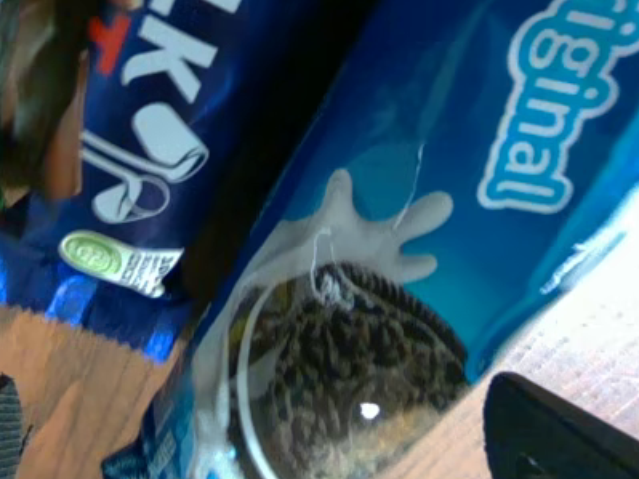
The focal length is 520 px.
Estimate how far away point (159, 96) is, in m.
0.07
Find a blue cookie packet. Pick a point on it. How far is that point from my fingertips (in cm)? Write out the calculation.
Where the fingertips would meet: pixel (244, 416), depth ~ 9.5 cm
Blue cookie packet: pixel (546, 53), depth ~ 5.3 cm
Forward = object depth - fingertip depth = 5.3 - 9.5 = -4.2 cm
Right of the fingertips ~ 3.1 cm
Down from the fingertips ~ -5.2 cm
Total distance = sqrt(forward**2 + right**2 + down**2) = sqrt((-4.2)**2 + 3.1**2 + (-5.2)**2) = 7.4 cm
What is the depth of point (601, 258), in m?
0.06
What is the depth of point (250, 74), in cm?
6.9
